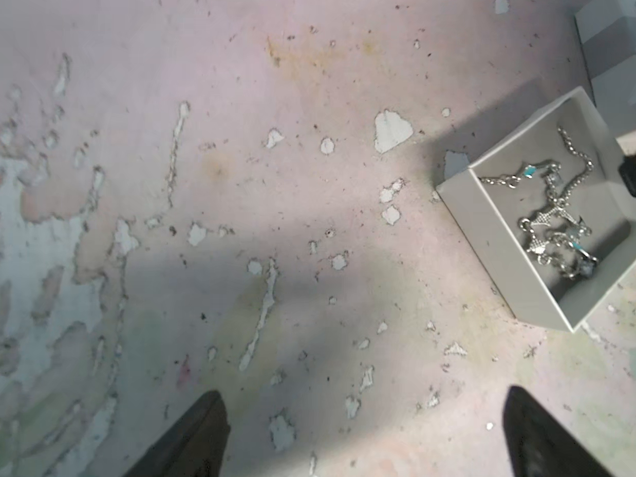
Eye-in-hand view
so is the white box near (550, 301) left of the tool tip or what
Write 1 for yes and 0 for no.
0
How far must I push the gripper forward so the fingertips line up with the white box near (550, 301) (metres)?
approximately 0.04 m
